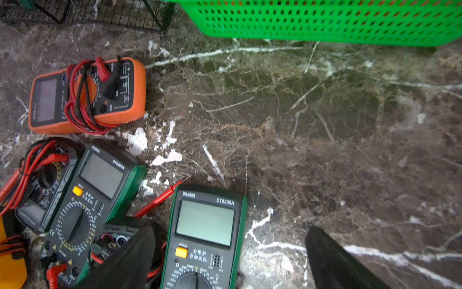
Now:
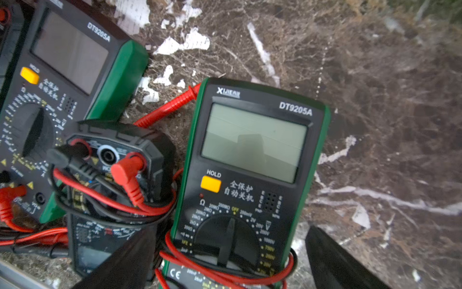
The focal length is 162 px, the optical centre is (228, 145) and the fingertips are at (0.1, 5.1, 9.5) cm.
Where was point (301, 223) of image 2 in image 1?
[249, 272]
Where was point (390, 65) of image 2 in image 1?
[284, 163]
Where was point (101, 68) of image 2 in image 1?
[119, 183]
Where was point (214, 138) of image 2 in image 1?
[183, 221]
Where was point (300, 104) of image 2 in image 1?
[227, 198]
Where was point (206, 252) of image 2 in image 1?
out of view
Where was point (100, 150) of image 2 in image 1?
[117, 239]
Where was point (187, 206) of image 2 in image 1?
[168, 269]
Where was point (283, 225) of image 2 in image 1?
[225, 276]
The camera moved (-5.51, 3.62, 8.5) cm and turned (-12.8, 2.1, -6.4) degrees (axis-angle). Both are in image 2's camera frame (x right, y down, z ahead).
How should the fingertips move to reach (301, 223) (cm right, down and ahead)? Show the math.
Same point in image 1: (249, 272)
Lens distortion: small
Without the rotation = (249, 272) rotated by (12.8, -2.1, 6.4) degrees = (230, 222)
Disparity in x = 230 - 301 = -71 px
Pixels from centre = 230 - 228 = 2 px
Depth = (focal length * move right - pixels from centre * move ahead) / disparity = (162 * (-5.51) - 2 * 8.5) / (-71) = (-892.62 - 17) / (-71) = -909.62 / (-71) = 12.8 cm
Right of the camera ≈ 5.7 cm
Down from the camera ≈ 5.8 cm
From the fingertips = (right, down, depth) - fingertips = (5.7, 5.8, 12.8) - (0.1, 5.1, 9.5) = (5.6, 0.7, 3.3) cm
Is that point where the fingertips would close? no
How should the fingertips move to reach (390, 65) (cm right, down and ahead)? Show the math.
Same point in image 1: (284, 163)
Lens distortion: small
Without the rotation = (284, 163) rotated by (12.8, -2.1, 6.4) degrees = (277, 132)
Disparity in x = 277 - 390 = -113 px
Pixels from centre = 277 - 228 = 49 px
Depth = (focal length * move right - pixels from centre * move ahead) / disparity = (162 * (-5.51) - 49 * 8.5) / (-113) = (-892.62 - 416.5) / (-113) = -1309.12 / (-113) = 11.6 cm
Right of the camera ≈ 11.6 cm
Down from the camera ≈ -5.3 cm
From the fingertips = (right, down, depth) - fingertips = (11.6, -5.3, 11.6) - (0.1, 5.1, 9.5) = (11.5, -10.4, 2.1) cm
Is that point where the fingertips would close? no
